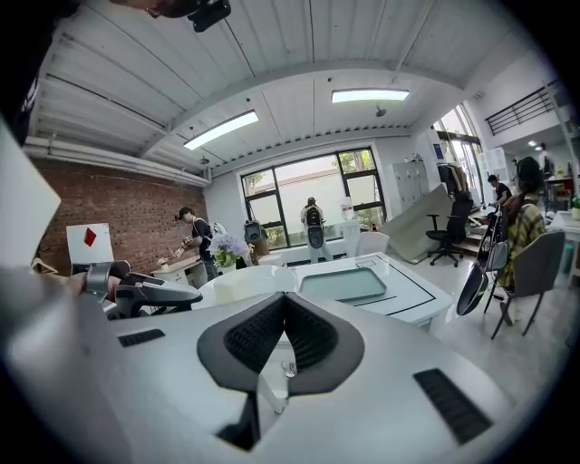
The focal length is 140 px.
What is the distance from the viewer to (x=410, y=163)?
2264mm

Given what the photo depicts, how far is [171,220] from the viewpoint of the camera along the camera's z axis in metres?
2.442

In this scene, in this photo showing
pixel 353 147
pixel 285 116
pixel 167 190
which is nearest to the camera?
pixel 285 116

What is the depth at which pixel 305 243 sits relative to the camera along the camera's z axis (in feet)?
11.670

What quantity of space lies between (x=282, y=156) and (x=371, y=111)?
2217 mm

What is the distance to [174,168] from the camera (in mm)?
2628

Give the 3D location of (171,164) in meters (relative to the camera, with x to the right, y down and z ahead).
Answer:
(-2.749, -1.495, 2.459)

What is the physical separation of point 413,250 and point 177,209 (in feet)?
16.566

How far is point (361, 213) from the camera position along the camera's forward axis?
3273mm

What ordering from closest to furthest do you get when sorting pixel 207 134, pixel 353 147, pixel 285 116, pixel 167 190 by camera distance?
pixel 207 134, pixel 285 116, pixel 167 190, pixel 353 147

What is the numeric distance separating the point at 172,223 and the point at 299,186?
313.6 centimetres

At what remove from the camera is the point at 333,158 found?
3.241m

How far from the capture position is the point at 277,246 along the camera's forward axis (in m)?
3.642

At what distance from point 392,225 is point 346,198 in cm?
108.9

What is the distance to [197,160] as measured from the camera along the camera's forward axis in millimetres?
2758

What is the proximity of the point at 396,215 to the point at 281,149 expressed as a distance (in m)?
3.122

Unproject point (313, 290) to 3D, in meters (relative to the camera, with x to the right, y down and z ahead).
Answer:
(0.104, 0.269, 0.554)

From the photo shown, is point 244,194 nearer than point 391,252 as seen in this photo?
No

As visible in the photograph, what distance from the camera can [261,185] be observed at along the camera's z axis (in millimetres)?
3618

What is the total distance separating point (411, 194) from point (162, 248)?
5.277 meters

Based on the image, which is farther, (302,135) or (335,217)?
(335,217)

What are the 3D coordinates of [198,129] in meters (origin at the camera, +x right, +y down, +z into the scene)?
(-1.531, -1.687, 1.779)
